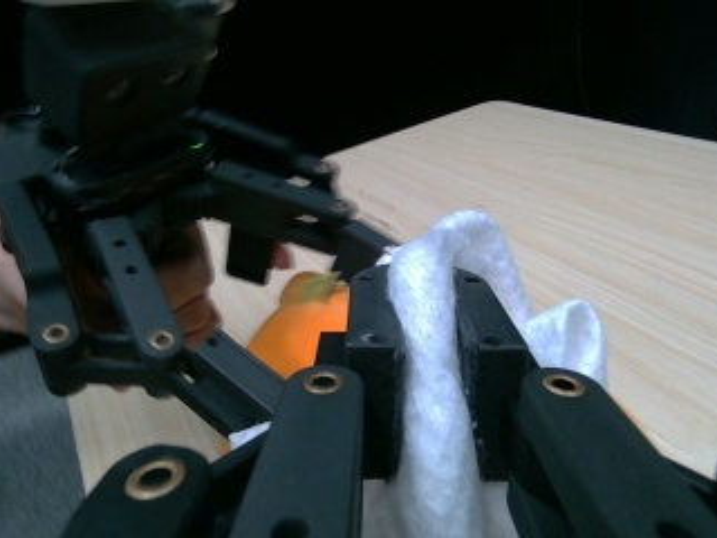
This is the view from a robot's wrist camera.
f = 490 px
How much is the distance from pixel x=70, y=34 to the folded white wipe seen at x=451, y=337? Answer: 11.7cm
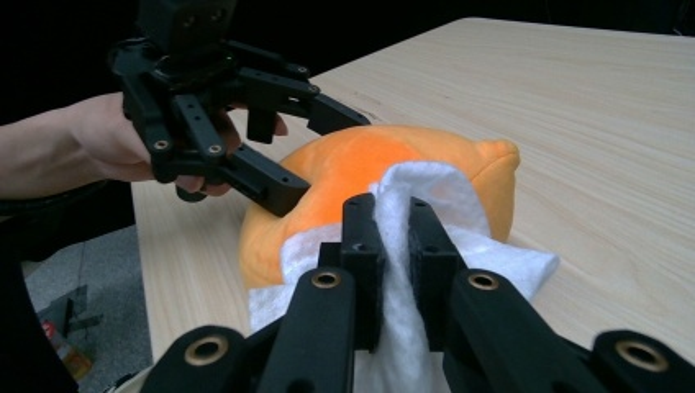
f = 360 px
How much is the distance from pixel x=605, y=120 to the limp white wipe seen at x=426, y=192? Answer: 28.5cm
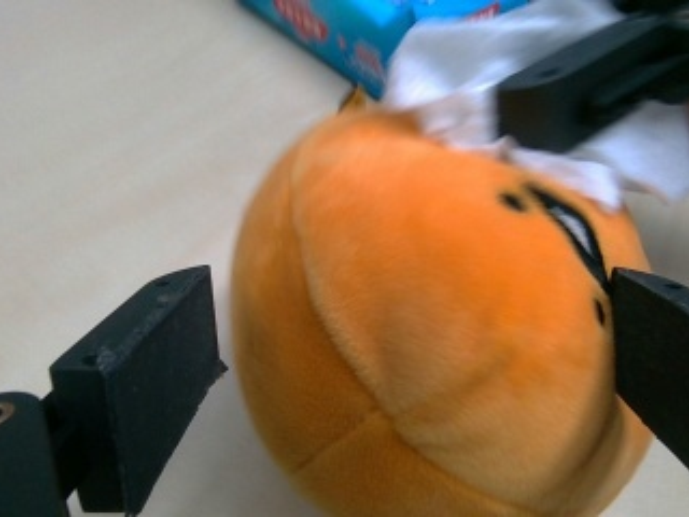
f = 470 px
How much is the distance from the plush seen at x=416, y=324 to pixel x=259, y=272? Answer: 3.6cm
